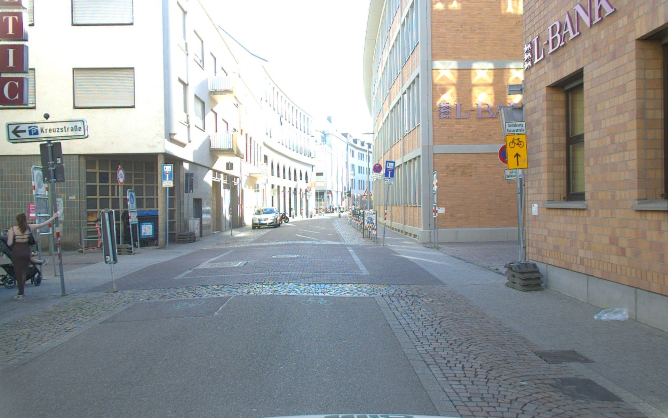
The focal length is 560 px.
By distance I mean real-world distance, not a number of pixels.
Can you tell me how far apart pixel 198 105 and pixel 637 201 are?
24.3 meters

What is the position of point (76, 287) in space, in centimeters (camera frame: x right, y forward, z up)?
(-556, 1190, -165)

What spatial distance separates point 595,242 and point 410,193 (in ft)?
58.4

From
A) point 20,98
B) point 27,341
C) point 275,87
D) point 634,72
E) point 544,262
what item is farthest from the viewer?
point 275,87

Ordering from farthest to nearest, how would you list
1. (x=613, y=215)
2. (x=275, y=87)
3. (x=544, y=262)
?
(x=275, y=87) > (x=544, y=262) > (x=613, y=215)

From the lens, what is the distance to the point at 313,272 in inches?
505

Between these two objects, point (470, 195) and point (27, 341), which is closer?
point (27, 341)

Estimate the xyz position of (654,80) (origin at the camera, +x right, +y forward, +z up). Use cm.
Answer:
(414, 738, 157)

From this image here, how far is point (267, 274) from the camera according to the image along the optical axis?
12484 millimetres

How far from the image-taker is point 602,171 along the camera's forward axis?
8.41 m

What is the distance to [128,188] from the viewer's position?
2378 centimetres

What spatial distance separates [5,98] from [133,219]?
948 cm

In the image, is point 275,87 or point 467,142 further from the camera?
point 275,87

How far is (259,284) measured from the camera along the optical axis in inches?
433

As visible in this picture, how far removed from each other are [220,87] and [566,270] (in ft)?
81.8

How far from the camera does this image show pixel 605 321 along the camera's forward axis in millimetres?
7575

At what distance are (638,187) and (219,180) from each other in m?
29.3

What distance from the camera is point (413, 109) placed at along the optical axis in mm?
25137

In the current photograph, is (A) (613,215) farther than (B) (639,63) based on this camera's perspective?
Yes

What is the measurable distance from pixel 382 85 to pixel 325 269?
2636 cm

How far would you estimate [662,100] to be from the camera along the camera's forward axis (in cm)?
740

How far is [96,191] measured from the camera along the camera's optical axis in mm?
22798

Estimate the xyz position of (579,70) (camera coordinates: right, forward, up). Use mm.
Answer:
(3899, 9117, 2094)
